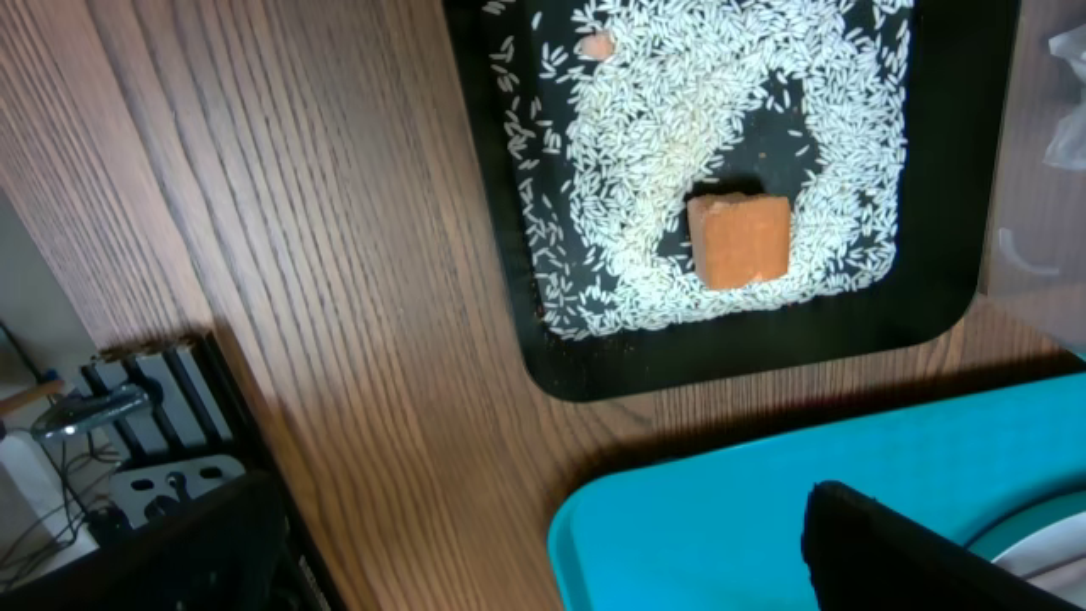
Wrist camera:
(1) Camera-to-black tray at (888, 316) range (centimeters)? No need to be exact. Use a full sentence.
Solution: The distance between the camera and the black tray at (888, 316) comes out to 26 cm.
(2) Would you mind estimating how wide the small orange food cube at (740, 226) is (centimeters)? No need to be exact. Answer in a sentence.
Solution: Side to side, the width of the small orange food cube at (740, 226) is about 4 cm.
